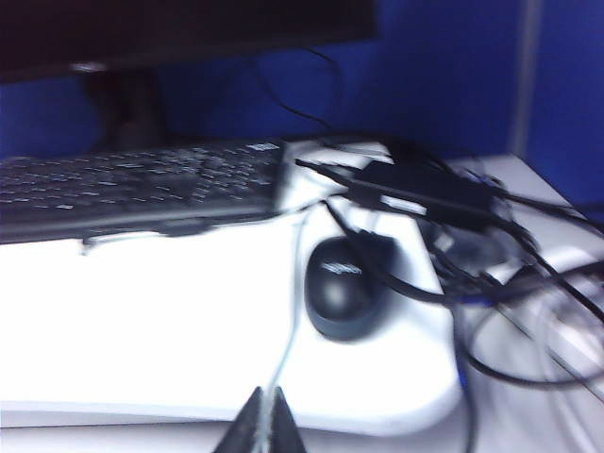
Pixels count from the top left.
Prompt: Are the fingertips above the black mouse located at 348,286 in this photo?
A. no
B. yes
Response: A

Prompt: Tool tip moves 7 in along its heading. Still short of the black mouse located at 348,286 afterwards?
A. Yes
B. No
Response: B

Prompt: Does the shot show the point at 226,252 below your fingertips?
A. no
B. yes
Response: A

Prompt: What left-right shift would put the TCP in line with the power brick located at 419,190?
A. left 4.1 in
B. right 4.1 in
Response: B

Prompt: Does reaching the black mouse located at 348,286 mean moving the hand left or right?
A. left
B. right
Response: B

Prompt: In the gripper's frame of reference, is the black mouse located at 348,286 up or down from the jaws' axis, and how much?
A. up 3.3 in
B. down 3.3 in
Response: B

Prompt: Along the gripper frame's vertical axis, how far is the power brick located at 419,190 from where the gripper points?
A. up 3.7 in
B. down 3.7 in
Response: B

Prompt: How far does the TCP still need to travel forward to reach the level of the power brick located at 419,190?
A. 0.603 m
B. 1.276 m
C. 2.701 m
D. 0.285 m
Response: D

